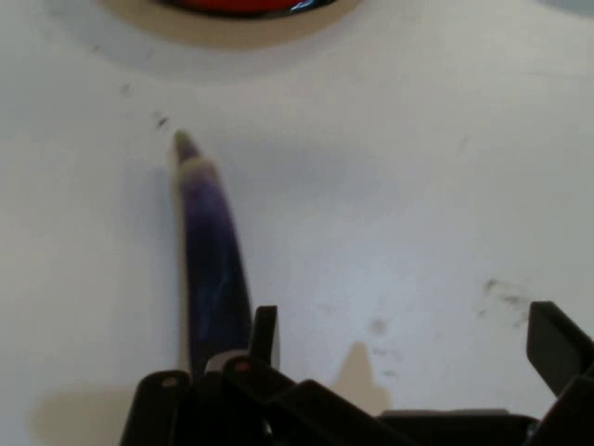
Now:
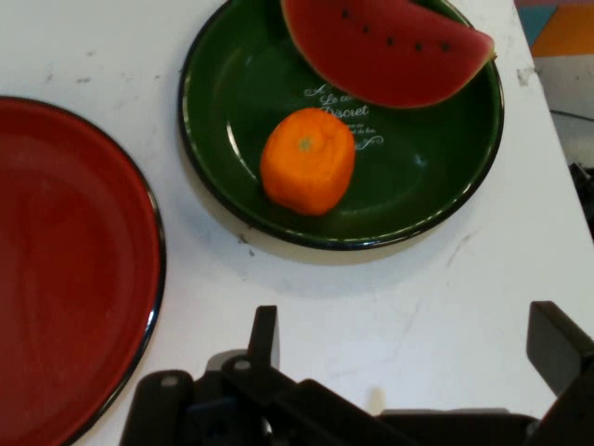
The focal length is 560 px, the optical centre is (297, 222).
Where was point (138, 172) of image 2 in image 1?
out of view
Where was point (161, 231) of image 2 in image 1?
out of view
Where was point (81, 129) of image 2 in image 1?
out of view
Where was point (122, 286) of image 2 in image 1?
out of view
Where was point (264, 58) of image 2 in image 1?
out of view
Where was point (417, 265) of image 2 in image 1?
out of view
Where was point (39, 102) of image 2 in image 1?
out of view
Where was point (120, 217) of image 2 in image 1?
out of view
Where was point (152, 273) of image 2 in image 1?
out of view
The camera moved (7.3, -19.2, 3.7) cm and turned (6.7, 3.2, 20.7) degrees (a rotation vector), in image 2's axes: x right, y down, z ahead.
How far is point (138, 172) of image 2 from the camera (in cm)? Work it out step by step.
Match in image 1: out of view, so can't triangulate
Depth ≈ 36.1 cm
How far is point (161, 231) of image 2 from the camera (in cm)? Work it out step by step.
Match in image 1: out of view, so can't triangulate
Depth ≈ 35.0 cm
